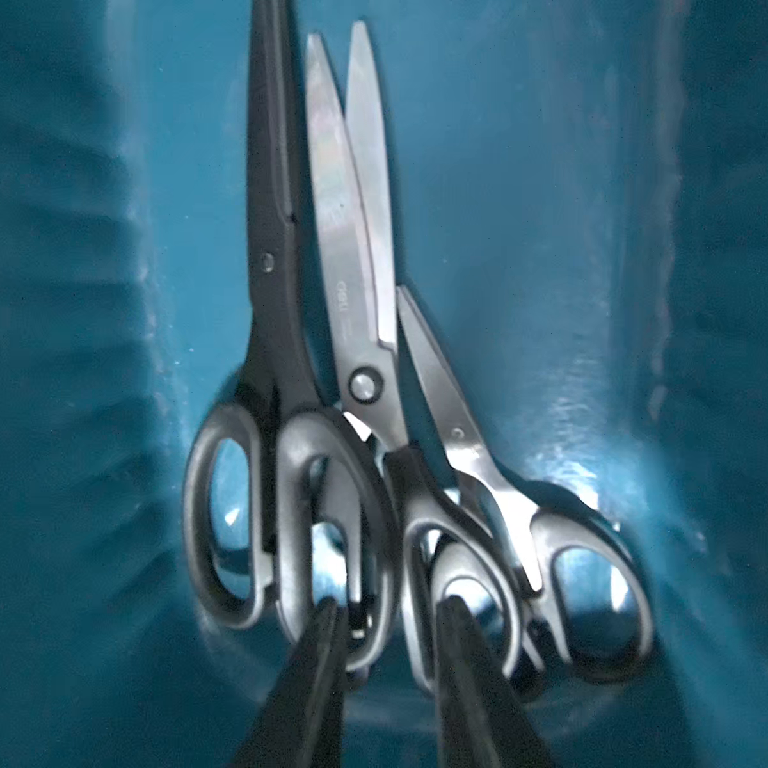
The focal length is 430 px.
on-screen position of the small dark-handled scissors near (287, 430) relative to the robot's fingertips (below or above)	above
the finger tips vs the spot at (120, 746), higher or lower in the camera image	higher
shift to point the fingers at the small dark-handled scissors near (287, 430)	left by 2.1 centimeters; up by 2.8 centimeters
